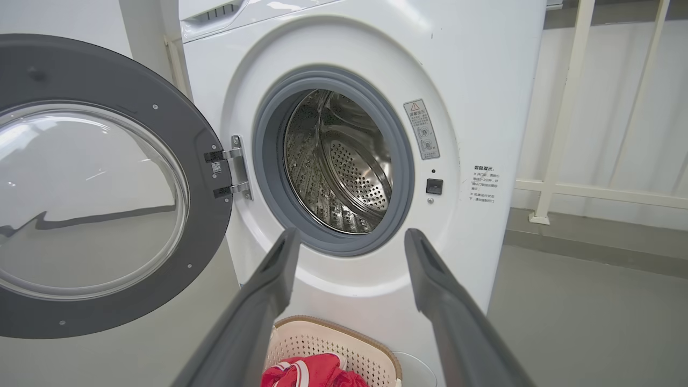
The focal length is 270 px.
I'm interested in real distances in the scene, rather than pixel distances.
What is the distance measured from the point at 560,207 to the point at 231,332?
1512mm

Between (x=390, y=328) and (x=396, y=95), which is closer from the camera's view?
(x=396, y=95)

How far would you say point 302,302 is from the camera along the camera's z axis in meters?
0.622

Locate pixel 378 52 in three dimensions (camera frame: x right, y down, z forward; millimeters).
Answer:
(49, -221, 355)

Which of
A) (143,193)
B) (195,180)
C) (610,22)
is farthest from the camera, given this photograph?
(610,22)

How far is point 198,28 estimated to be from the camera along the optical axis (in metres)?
0.490

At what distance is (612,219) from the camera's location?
109.0cm

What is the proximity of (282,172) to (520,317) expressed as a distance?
30.22 inches

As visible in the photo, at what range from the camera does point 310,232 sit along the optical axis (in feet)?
1.893

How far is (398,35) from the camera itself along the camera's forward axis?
322 mm

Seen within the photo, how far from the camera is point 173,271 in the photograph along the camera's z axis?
20.28 inches

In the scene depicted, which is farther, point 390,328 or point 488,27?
point 390,328

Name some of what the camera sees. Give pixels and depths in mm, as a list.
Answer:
- white railing (564, 118): 961 mm

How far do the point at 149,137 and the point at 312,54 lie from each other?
301 millimetres

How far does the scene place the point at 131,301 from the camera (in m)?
0.478

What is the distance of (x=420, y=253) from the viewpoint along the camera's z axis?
93mm

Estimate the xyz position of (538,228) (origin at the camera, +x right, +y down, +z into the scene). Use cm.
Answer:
(81.4, 5.8, 107.3)

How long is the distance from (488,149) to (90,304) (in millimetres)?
659
